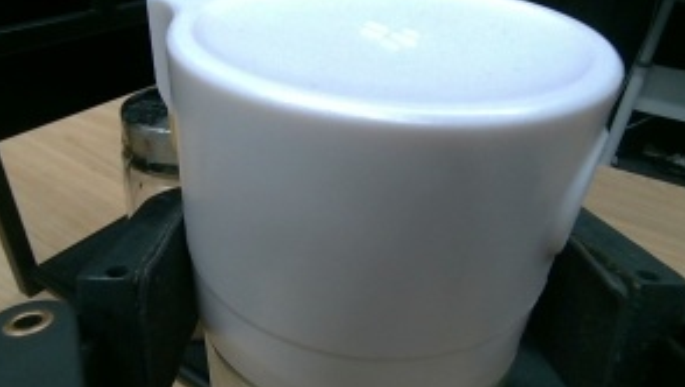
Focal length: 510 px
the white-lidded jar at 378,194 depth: 43 mm
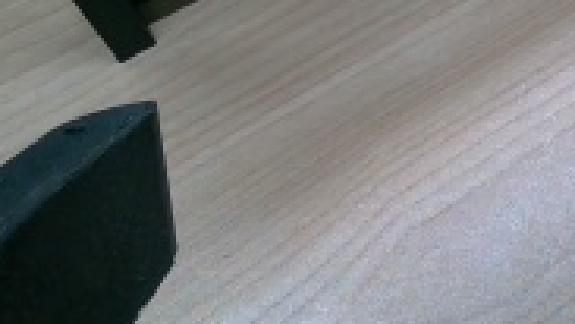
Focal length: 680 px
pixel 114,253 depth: 64 mm
